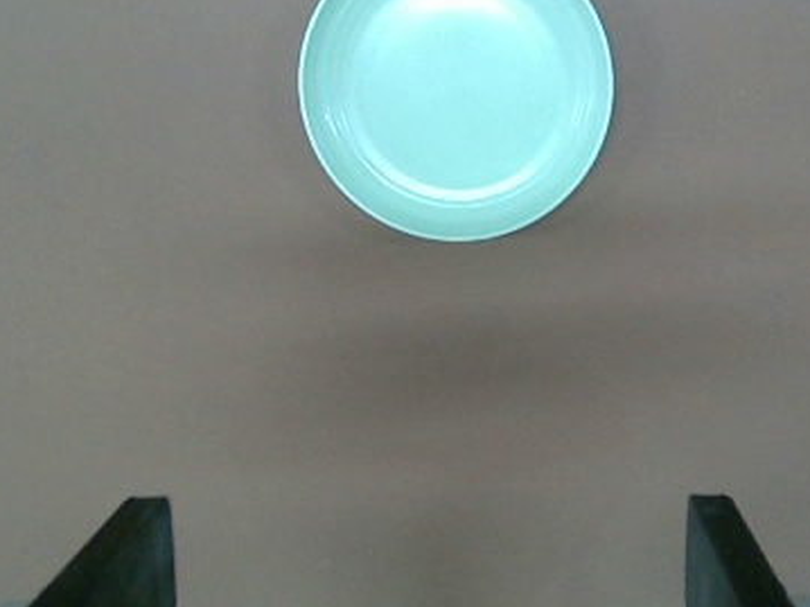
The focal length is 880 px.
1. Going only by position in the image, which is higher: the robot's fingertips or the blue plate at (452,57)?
The blue plate at (452,57).
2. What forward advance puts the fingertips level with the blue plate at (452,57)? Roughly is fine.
41 centimeters.
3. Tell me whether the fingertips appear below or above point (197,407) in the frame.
Below.
